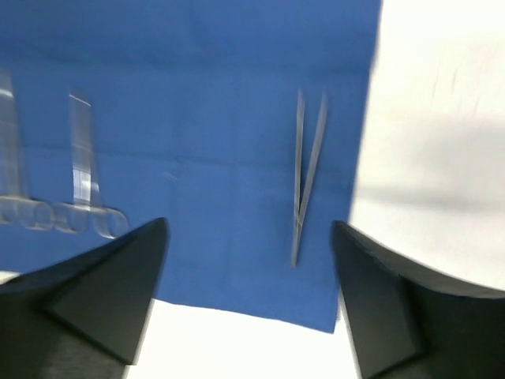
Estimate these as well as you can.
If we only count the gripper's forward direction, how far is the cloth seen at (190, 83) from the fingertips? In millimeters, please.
125 millimeters ahead.

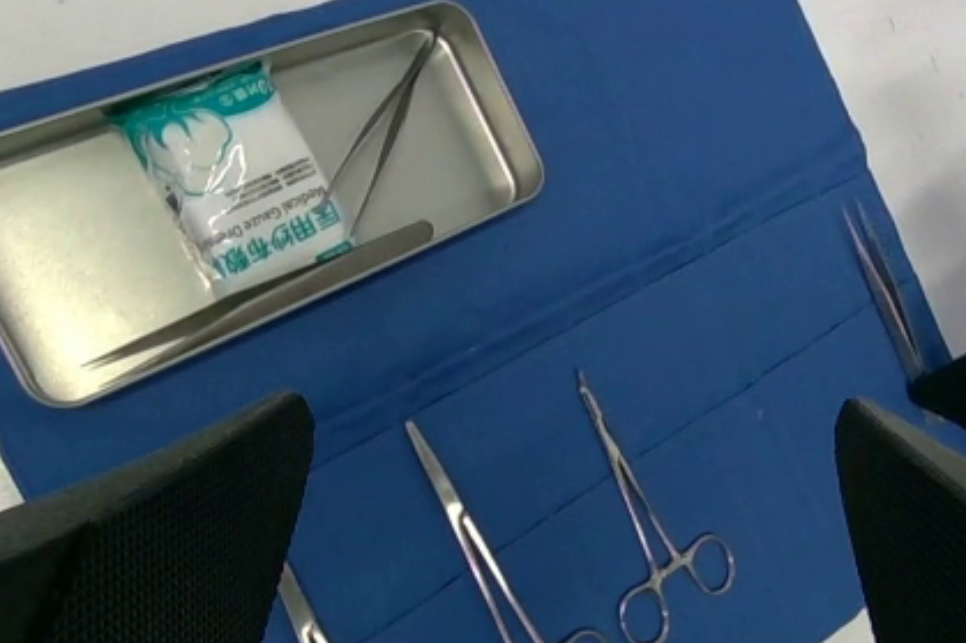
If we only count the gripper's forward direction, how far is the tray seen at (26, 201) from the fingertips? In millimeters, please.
137 millimeters ahead.

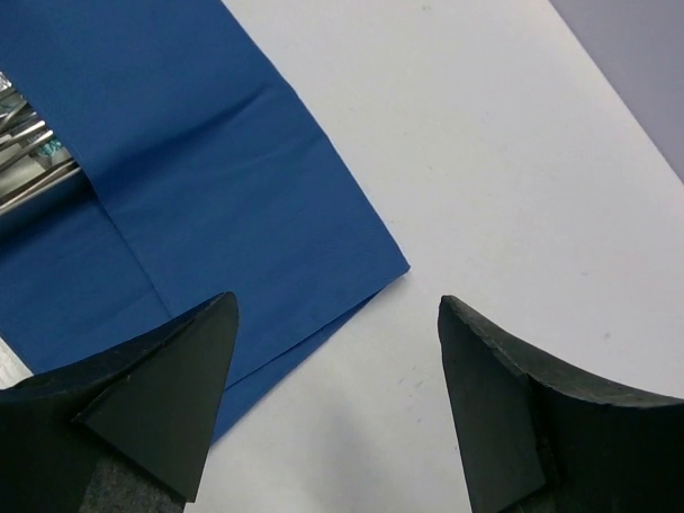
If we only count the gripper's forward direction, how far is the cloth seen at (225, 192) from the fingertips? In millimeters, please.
124 millimeters ahead.

